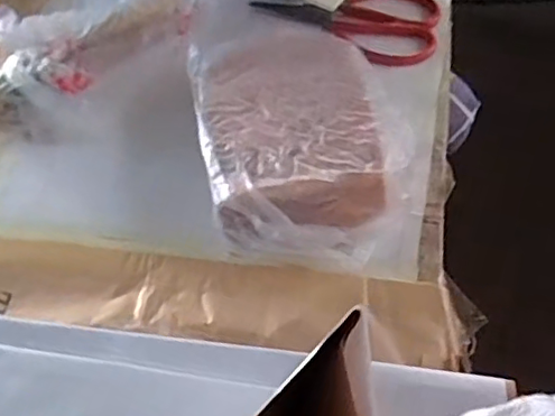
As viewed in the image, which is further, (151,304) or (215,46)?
(215,46)

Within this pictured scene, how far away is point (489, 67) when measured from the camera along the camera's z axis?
163.0 cm

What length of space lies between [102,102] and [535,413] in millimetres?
398

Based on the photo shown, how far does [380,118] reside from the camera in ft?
1.487

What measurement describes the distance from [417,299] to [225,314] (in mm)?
129

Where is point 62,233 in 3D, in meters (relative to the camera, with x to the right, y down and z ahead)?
(-0.151, 0.019, 0.474)

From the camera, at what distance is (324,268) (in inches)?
17.60

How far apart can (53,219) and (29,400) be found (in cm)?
15.9

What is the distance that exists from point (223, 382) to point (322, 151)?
164mm

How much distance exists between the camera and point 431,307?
436 millimetres

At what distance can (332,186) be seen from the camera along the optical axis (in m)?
0.421

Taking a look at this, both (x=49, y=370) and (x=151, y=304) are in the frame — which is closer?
(x=49, y=370)

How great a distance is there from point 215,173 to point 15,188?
16.4 centimetres

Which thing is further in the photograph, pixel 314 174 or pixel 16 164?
pixel 16 164

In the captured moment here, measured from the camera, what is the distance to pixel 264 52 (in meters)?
0.517

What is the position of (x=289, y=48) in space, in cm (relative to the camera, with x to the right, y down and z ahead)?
(1.0, -12.0, 51.8)

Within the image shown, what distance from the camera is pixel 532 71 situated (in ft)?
5.296

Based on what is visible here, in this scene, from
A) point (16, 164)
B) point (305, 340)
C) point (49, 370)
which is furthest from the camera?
point (16, 164)

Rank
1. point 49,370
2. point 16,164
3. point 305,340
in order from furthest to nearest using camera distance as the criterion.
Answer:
point 16,164 > point 305,340 > point 49,370

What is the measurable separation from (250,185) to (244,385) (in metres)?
0.126

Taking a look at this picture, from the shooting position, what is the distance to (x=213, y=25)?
536 mm

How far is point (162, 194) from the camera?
0.479m

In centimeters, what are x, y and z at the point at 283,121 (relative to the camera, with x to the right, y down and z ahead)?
(0.5, -5.8, 45.6)
